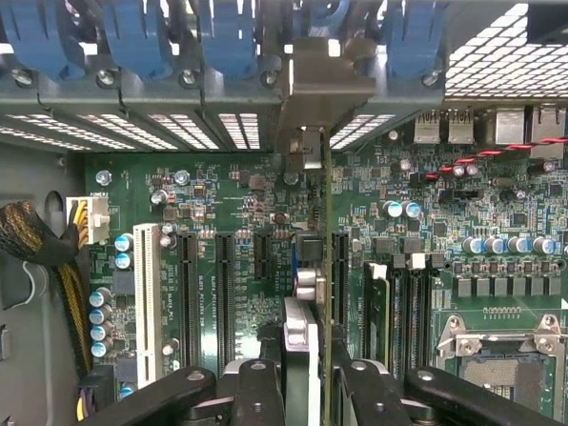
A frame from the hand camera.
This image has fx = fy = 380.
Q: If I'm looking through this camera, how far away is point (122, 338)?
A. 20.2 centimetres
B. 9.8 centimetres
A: A
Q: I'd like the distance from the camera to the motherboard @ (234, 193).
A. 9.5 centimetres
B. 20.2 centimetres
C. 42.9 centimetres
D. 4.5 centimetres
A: B
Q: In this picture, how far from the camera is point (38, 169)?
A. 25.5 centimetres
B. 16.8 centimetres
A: B
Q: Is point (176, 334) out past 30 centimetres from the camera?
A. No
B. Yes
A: A
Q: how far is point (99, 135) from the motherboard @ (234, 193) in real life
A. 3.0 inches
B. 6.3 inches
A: A
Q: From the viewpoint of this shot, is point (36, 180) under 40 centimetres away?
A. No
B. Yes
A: B
